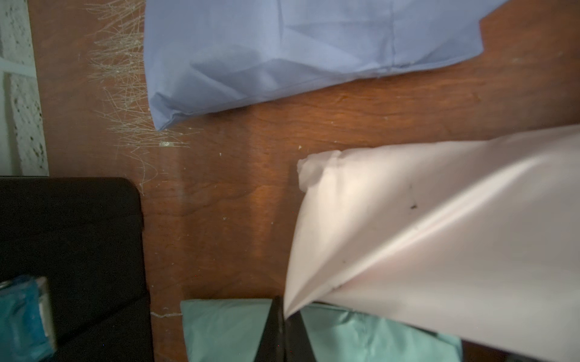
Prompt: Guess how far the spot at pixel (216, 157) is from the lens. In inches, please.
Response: Depth: 5.7 inches.

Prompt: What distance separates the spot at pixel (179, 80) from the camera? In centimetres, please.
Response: I'd say 10.9 centimetres.

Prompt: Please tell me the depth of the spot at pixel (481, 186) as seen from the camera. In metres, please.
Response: The depth is 0.077 metres.

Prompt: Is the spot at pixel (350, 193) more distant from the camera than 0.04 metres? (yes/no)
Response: Yes.

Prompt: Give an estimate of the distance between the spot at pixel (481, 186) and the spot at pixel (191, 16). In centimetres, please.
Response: Looks like 14.9 centimetres.

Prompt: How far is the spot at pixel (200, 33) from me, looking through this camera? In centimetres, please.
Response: It's about 10.2 centimetres away.

